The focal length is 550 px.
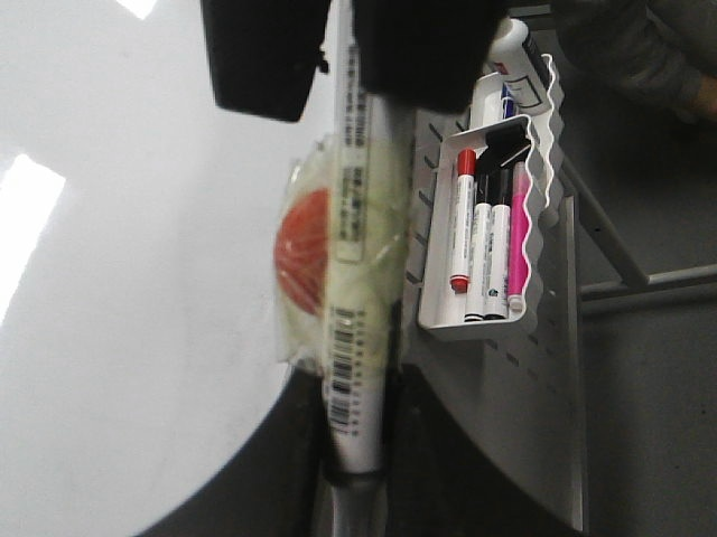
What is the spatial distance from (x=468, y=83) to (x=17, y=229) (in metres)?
0.261

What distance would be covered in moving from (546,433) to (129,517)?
0.465 m

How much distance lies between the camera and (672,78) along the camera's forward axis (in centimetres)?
96.0

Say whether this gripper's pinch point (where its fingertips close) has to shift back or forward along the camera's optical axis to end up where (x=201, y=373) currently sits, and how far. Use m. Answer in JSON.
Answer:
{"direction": "forward", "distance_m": 0.138}

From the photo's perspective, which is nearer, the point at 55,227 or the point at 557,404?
the point at 55,227

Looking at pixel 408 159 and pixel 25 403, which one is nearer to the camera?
pixel 408 159

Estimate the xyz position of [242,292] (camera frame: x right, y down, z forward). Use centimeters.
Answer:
(-5.8, 2.3, 27.6)

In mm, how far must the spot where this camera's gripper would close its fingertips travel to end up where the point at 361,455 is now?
22

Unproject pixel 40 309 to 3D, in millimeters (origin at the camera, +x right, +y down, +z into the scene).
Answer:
(-146, 29, 256)

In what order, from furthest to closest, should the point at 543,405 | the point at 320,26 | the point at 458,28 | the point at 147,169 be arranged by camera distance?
the point at 543,405 > the point at 147,169 > the point at 320,26 > the point at 458,28

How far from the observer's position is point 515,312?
39.9cm

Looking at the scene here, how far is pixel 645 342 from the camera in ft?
3.527

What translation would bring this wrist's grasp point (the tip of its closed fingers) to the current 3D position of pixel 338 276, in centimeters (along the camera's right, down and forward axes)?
(-0.3, -2.8, -2.5)

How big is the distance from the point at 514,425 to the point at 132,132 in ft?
1.375

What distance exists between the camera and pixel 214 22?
105 millimetres

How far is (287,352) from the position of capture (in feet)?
0.344

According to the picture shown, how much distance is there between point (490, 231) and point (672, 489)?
0.759m

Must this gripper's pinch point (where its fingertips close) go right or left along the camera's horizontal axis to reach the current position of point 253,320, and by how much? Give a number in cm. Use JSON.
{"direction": "left", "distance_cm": 5.1}

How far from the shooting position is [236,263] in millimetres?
283

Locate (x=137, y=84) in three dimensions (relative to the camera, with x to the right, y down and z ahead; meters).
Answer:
(-0.131, -0.095, 0.328)

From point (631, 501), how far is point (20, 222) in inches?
40.51

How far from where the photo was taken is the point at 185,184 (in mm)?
300

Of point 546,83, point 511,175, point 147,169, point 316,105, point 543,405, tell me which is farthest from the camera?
point 543,405

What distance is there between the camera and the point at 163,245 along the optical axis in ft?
0.921

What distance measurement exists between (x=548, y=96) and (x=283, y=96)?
47.0cm

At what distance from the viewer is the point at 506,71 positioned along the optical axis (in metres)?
0.529

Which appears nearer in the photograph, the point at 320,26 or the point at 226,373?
the point at 320,26
